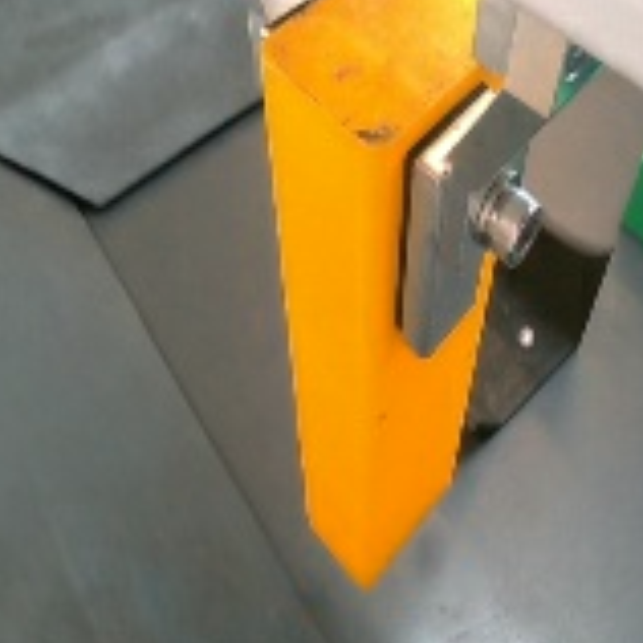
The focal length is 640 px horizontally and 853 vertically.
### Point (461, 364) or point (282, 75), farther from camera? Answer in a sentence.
Between point (461, 364) and point (282, 75), the greater distance from the camera belongs to point (461, 364).

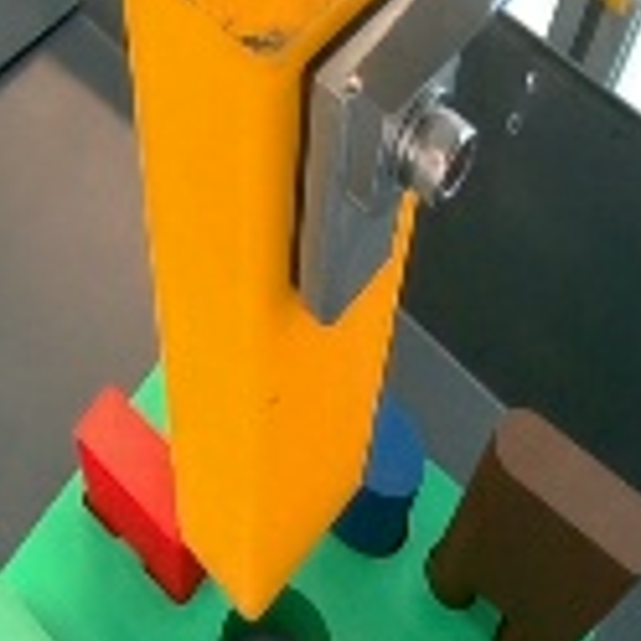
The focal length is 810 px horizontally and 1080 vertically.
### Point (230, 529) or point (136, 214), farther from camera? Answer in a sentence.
Between point (230, 529) and point (136, 214), the greater distance from the camera belongs to point (136, 214).

